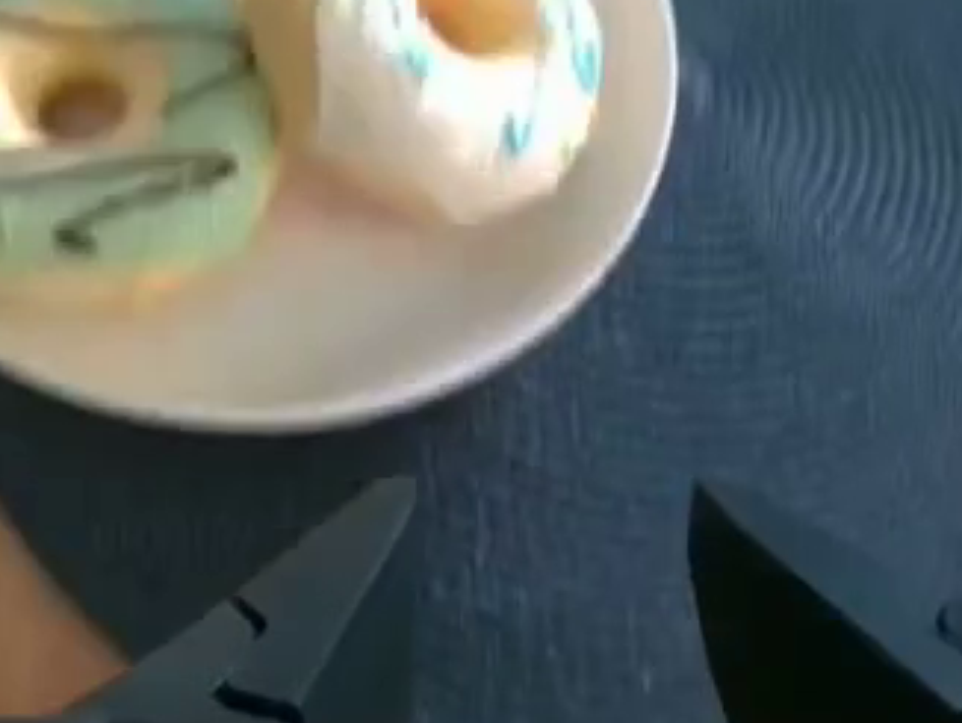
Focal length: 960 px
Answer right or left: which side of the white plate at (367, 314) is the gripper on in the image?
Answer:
right
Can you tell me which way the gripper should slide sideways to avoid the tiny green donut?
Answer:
right
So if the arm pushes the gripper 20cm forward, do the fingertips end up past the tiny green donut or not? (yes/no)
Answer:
yes
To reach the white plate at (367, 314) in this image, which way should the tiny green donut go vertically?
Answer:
down
